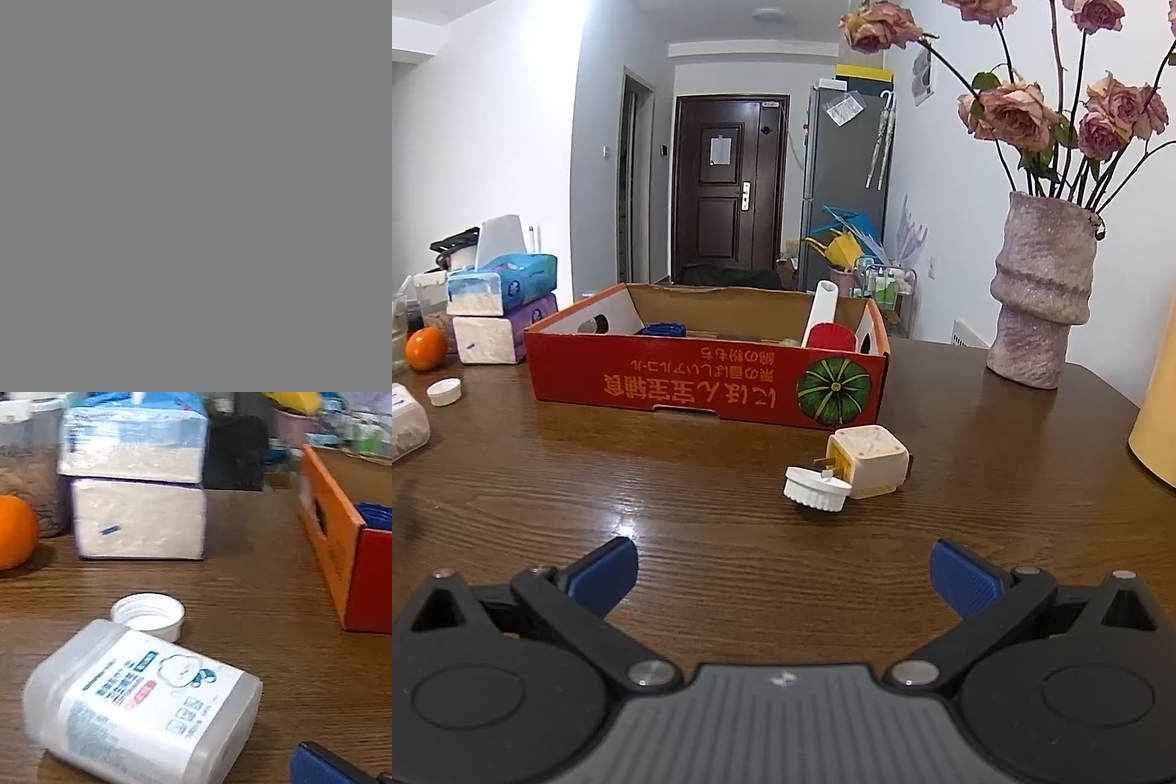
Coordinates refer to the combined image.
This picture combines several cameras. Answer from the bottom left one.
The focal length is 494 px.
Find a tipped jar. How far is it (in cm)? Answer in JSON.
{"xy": [142, 716], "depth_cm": 17.7}
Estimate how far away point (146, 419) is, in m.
0.316
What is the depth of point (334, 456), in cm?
43.6
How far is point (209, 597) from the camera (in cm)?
33.1
